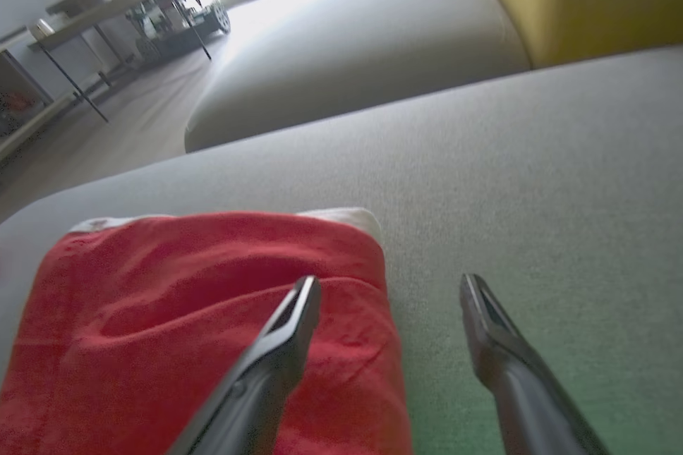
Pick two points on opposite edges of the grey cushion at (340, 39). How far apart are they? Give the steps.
Real span ≈ 48.8 cm
Endpoints: (222, 68), (497, 1)
Span in pixels = √((497 - 222)² + (68 - 1)²) = 283 px
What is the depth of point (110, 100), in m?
2.25
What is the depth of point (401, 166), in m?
0.25
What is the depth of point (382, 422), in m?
0.10
